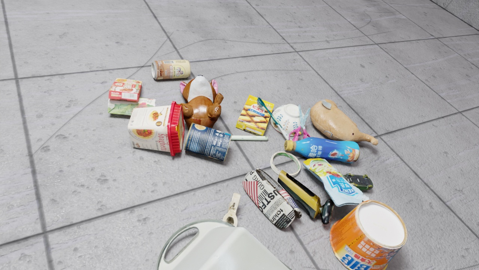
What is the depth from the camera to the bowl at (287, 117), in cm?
106.7
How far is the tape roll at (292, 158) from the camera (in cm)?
95.3
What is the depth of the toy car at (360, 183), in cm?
95.1
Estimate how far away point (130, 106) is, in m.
0.922
